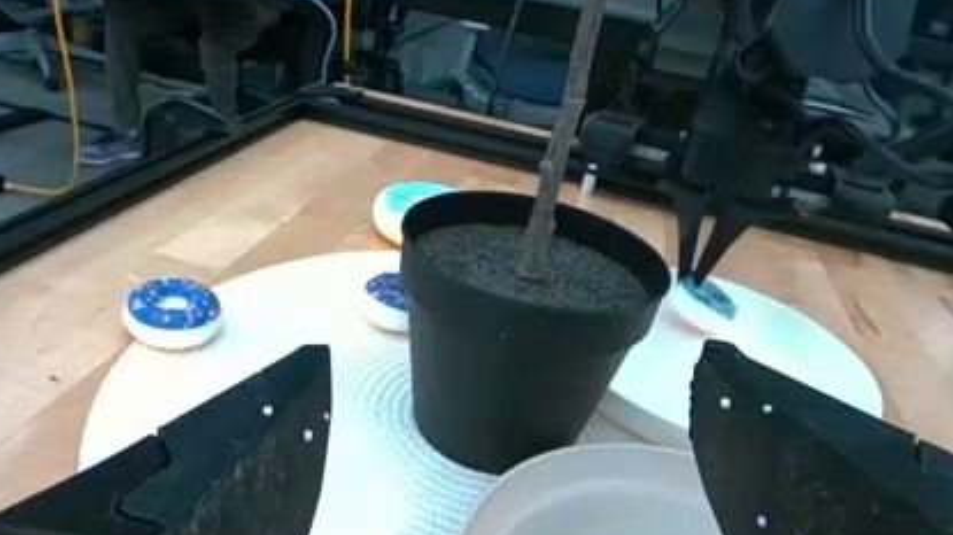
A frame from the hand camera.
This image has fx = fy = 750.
Does the blue-iced donut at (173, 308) appear somewhere other than left of the photo's centre?
Answer: no
From the middle of the image, which direction, right or left, should a sideways sweep go so that it reaches the border having never met the blue-iced donut?
Answer: right
